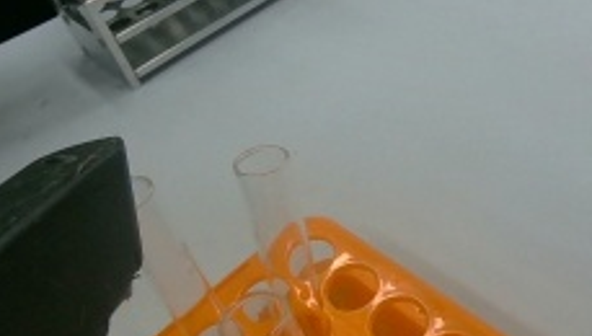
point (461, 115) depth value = 313 mm
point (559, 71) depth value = 317 mm
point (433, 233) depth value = 260 mm
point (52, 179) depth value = 78 mm
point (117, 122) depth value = 406 mm
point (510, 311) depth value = 219 mm
